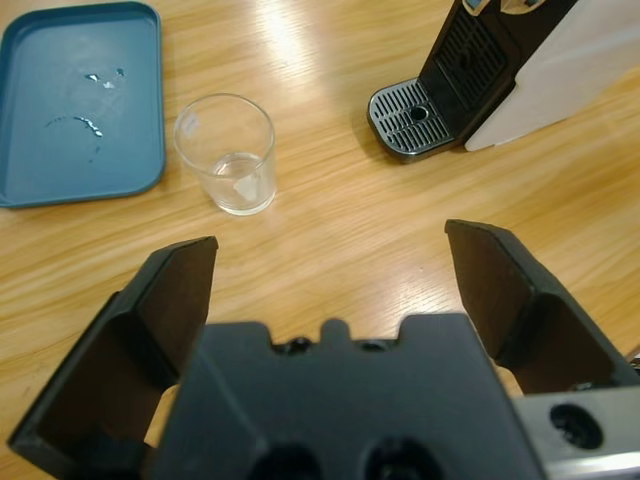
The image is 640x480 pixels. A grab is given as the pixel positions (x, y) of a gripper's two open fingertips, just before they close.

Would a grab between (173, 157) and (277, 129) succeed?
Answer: Yes

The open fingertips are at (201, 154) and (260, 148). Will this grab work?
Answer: No

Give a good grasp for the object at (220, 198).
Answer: [[173, 160], [281, 134]]

